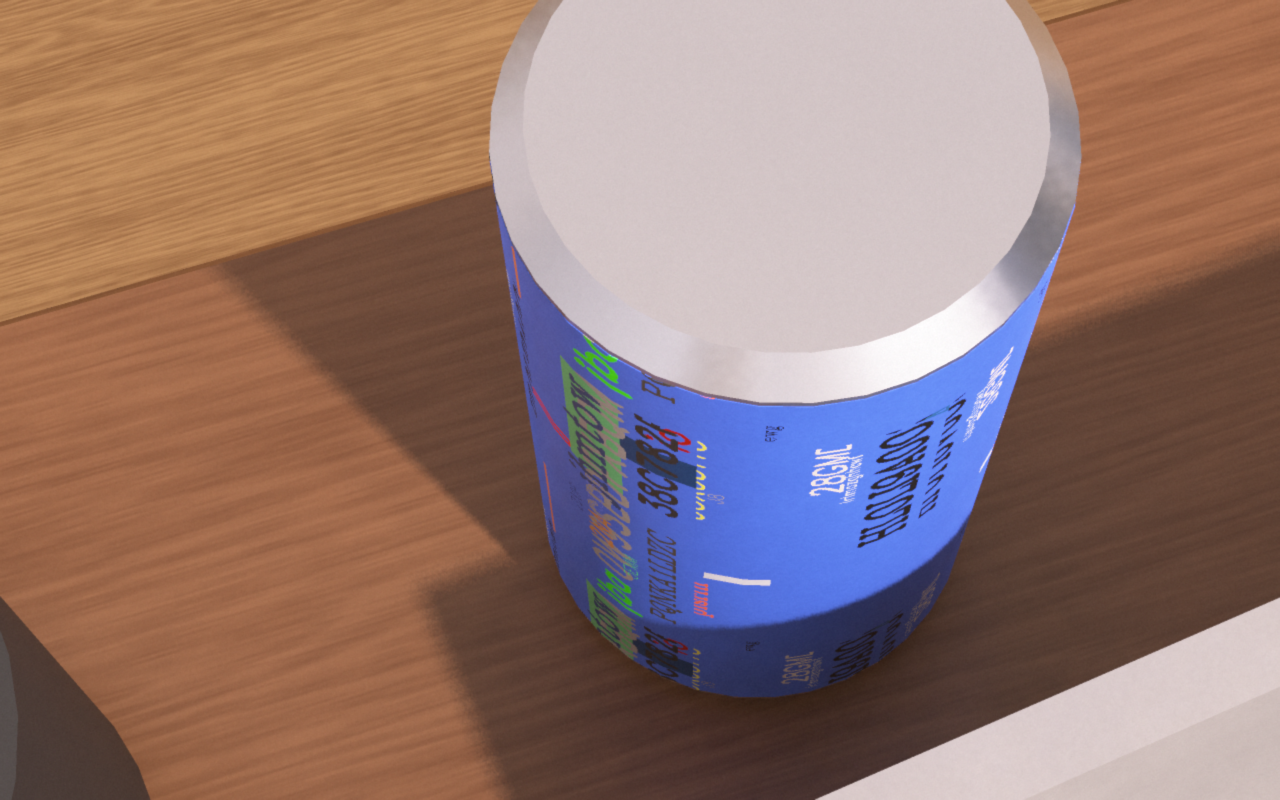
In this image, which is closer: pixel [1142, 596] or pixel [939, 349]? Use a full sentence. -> Of pixel [939, 349] and pixel [1142, 596], the one nearer the lens is pixel [939, 349].
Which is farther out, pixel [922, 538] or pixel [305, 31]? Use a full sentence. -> Of pixel [922, 538] and pixel [305, 31], the more distant from the viewpoint is pixel [305, 31].
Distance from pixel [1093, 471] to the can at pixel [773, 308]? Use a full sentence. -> The straight-line distance between the can at pixel [773, 308] and pixel [1093, 471] is 13.8 cm.
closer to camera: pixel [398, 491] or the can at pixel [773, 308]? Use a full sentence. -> Between pixel [398, 491] and the can at pixel [773, 308], the one more in the foreground is the can at pixel [773, 308].
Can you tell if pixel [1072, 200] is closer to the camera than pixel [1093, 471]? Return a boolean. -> true
